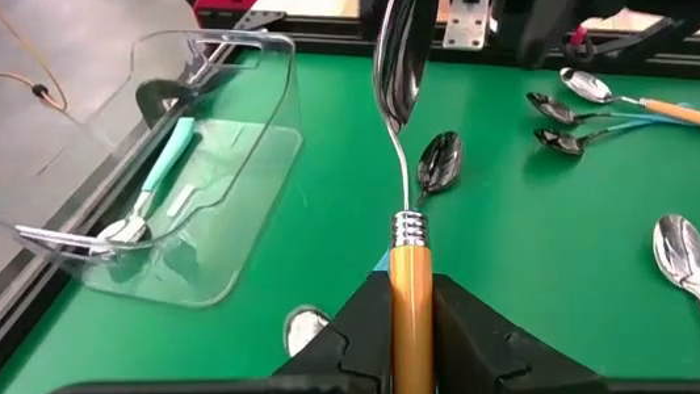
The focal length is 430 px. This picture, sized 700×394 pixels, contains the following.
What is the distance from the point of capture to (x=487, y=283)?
33.5cm

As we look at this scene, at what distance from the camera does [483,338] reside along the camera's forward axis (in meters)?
0.069

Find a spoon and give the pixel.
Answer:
(393,130)

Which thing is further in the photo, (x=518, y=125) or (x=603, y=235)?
(x=518, y=125)

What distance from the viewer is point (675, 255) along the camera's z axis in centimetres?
31.9

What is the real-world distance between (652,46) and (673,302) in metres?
0.319

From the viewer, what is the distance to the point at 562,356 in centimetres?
6.2

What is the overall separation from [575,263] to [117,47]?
2776 mm

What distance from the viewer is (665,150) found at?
41.1cm

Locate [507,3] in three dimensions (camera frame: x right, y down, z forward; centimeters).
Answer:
(18.1, -22.2, 48.8)

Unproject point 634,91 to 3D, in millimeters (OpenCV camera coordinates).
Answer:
(330, -122, 478)

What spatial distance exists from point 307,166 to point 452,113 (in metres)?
0.175

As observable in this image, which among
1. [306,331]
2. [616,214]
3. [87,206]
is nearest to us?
[306,331]

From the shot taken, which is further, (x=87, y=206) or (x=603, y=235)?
(x=87, y=206)

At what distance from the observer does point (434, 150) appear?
41.4cm

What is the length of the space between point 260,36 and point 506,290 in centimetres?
32.5

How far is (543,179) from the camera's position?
1.322ft

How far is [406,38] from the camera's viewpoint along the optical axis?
111mm
